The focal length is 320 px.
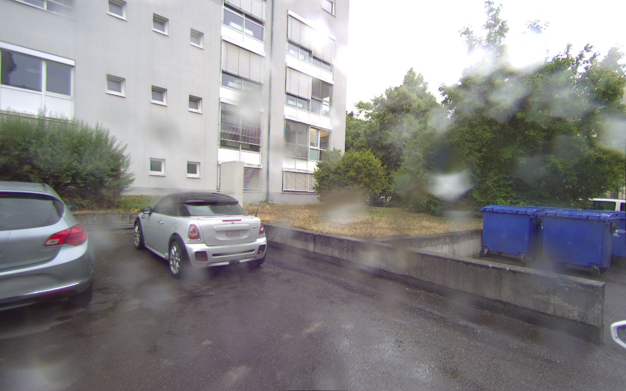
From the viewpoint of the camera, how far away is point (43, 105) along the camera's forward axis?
38.3 ft

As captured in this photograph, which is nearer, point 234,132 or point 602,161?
point 602,161

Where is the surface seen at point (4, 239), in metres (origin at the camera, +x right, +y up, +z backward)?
(-3.03, -0.40, -3.13)

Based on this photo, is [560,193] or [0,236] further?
[560,193]

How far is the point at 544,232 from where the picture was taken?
7343mm

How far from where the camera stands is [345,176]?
55.6ft

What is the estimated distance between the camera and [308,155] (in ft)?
70.7

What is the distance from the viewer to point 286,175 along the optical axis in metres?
19.9

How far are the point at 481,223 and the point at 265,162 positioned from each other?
42.7 feet

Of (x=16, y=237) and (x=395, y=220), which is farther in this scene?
(x=395, y=220)

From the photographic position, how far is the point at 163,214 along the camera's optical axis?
5720mm

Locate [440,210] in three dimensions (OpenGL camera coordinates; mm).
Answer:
(5106, -496, -13076)

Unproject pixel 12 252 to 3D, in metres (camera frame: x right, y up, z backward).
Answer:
(-2.99, -0.52, -3.17)

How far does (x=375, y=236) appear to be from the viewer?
20.6 feet

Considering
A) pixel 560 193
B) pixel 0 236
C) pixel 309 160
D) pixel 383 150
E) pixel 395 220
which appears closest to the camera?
pixel 0 236

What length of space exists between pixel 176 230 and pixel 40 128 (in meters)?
5.84

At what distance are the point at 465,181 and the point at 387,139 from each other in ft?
57.3

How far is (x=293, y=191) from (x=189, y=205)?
1529 cm

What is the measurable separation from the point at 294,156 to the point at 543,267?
15.3m

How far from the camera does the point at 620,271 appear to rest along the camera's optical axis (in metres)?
7.02

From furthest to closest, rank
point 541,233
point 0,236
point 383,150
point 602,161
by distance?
point 383,150 > point 602,161 > point 541,233 > point 0,236

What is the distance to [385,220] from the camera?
9.76 metres

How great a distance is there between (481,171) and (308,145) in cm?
1129
